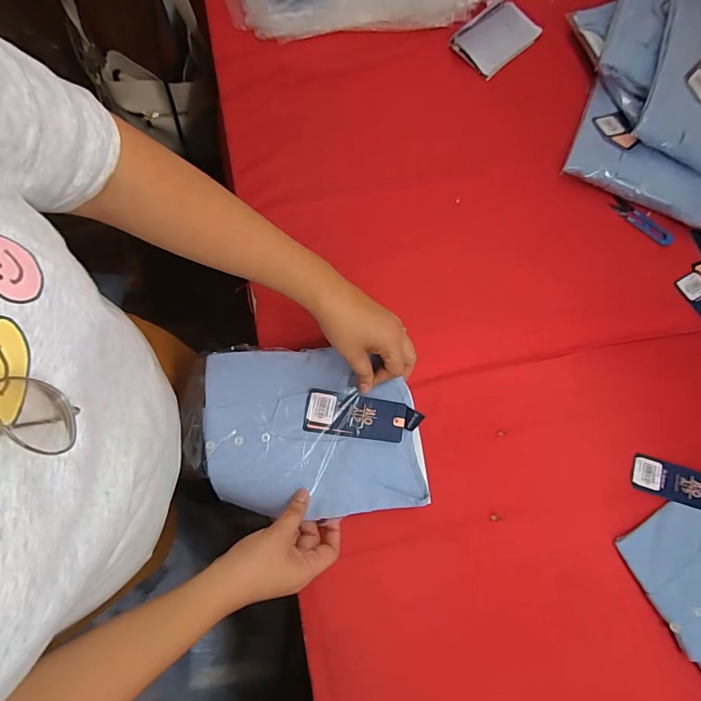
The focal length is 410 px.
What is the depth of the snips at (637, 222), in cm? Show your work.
Edge pixels: (613, 199), (672, 242)
Physical span ~ 11.0 cm
Apparent span = sqrt((672 - 613)**2 + (242 - 199)**2) = 73 px
Distance = focal length * physical span / apparent span = 410 * 11.0 / 73 = 61.8 cm
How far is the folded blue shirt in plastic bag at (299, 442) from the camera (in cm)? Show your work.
Edge pixels: (181, 433), (420, 435)
Physical span ~ 28.8 cm
Apparent span = sqrt((420 - 181)**2 + (435 - 433)**2) = 239 px
Distance = focal length * physical span / apparent span = 410 * 28.8 / 239 = 49.4 cm
